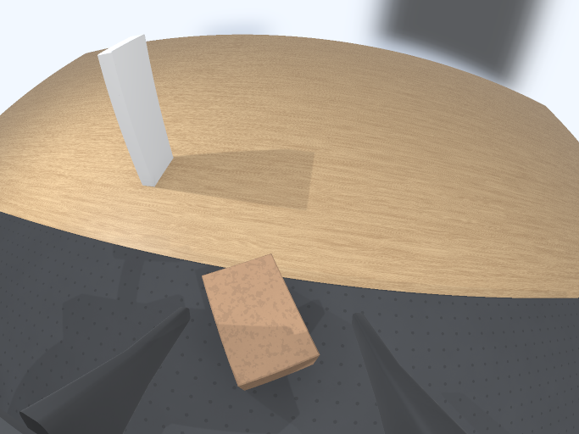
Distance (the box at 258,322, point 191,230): 3.8 ft
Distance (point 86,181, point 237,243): 3.7 ft
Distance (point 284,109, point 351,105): 1.8 ft
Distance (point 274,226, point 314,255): 0.8 ft
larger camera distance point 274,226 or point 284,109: Point 284,109
